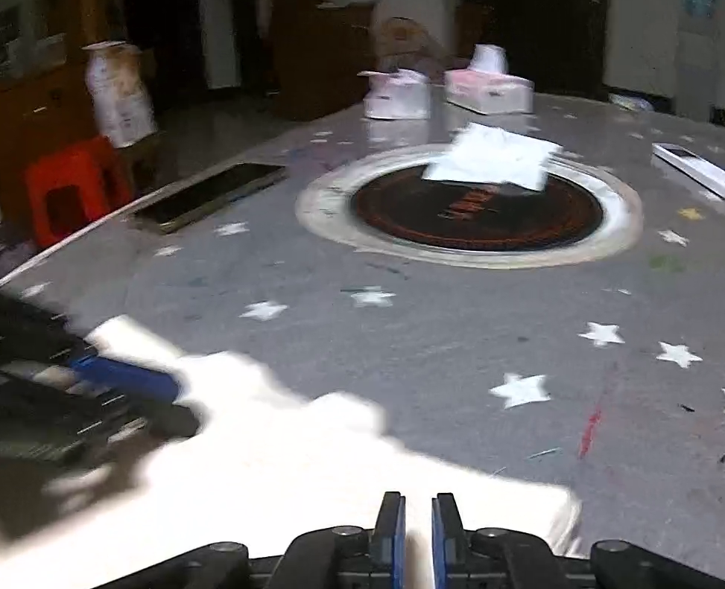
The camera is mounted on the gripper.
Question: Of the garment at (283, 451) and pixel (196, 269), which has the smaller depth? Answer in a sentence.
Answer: That would be the garment at (283, 451).

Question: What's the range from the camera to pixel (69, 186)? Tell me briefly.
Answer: Depth: 178.2 cm.

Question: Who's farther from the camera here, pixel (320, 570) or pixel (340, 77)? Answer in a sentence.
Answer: Pixel (340, 77) is further away.

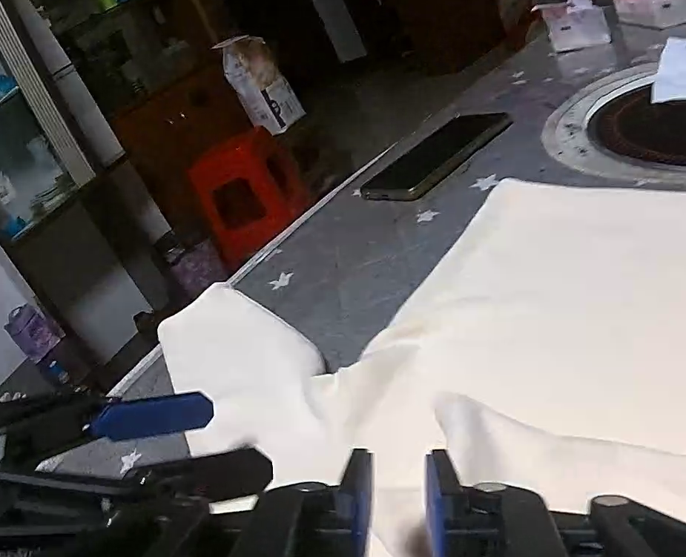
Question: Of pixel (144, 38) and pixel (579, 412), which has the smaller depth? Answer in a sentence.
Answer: That would be pixel (579, 412).

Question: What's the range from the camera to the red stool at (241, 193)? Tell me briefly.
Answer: Depth: 200.5 cm.

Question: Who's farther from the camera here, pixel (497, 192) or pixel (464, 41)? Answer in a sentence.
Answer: Pixel (464, 41) is further away.

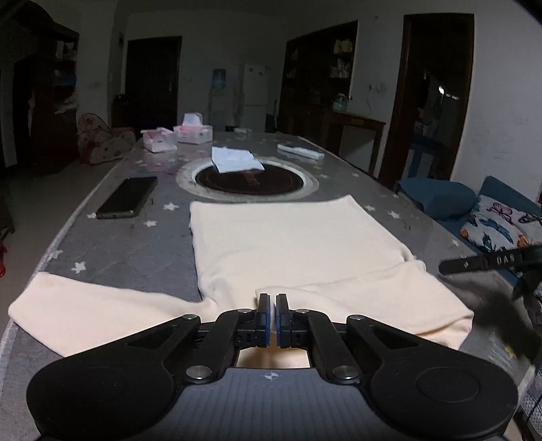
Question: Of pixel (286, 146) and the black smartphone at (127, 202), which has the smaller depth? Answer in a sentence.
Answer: That would be the black smartphone at (127, 202).

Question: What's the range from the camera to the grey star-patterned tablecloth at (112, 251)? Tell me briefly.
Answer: Depth: 26.7 cm.

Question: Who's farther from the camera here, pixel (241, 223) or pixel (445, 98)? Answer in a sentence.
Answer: Pixel (445, 98) is further away.

